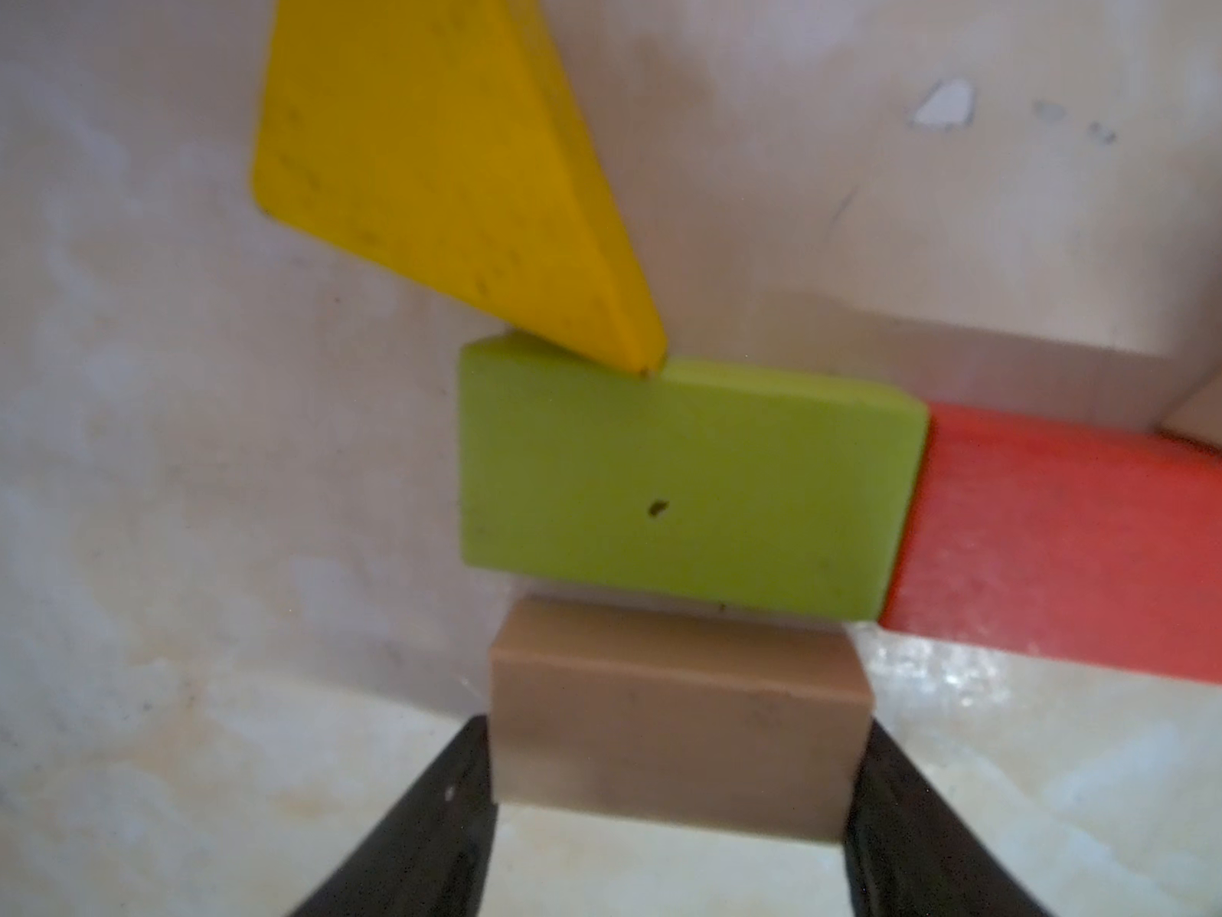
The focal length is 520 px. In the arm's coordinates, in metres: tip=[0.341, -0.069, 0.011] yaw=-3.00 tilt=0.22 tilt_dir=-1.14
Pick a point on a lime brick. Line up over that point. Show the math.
Lime brick: pixel (678, 490)
Spot straight below the gripper: (666, 744)
Error right in the image ≈ 0.002 m
Error up in the image ≈ 0.050 m
Image right, in the arm's axes = (cos(yaw), sin(yaw)) = (cos(-3.00), sin(-3.00)) = (-0.990, -0.141)
Image up, in the arm's axes = (-sin(yaw), cos(yaw)) = (0.141, -0.990)
Move = error right × image right + error up × image up = 0.002 × (-0.990, -0.141) + 0.050 × (0.141, -0.990) = (0.005, -0.050) m
Target = tip + move = (0.341, -0.069) + (0.005, -0.050) = (0.346, -0.119) m
Distance to move = √(0.005² + (-0.050)²) = 0.050 m
Lined up before the move (within 0.02 m)? 0.050 ≥ 0.02, so no
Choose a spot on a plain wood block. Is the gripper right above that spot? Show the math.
Plain wood block: pixel (678, 699)
Spot straight below the gripper: (666, 744)
Error right in the image ≈ 0.003 m
Error up in the image ≈ 0.018 m
Image right, in the arm's axes = (cos(yaw), sin(yaw)) = (cos(-3.00), sin(-3.00)) = (-0.990, -0.141)
Image up, in the arm's axes = (-sin(yaw), cos(yaw)) = (0.141, -0.990)
Move = error right × image right + error up × image up = 0.003 × (-0.990, -0.141) + 0.018 × (0.141, -0.990) = (0.000, -0.018) m
Target = tip + move = (0.341, -0.069) + (0.000, -0.018) = (0.341, -0.087) m
Distance to move = √(0.000² + (-0.018)²) = 0.018 m
Lined up (within 0.02 m)? 0.018 < 0.02, so yes
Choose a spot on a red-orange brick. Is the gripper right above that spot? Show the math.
Red-orange brick: pixel (1117, 548)
Spot straight below the gripper: (666, 744)
Error right in the image ≈ 0.059 m
Error up in the image ≈ 0.044 m
Image right, in the arm's axes = (cos(yaw), sin(yaw)) = (cos(-3.00), sin(-3.00)) = (-0.990, -0.141)
Image up, in the arm's axes = (-sin(yaw), cos(yaw)) = (0.141, -0.990)
Move = error right × image right + error up × image up = 0.059 × (-0.990, -0.141) + 0.044 × (0.141, -0.990) = (-0.052, -0.052) m
Target = tip + move = (0.341, -0.069) + (-0.052, -0.052) = (0.289, -0.121) m
Distance to move = √((-0.052)² + (-0.052)²) = 0.074 m
Lined up (within 0.02 m)? 0.074 ≥ 0.02, so no
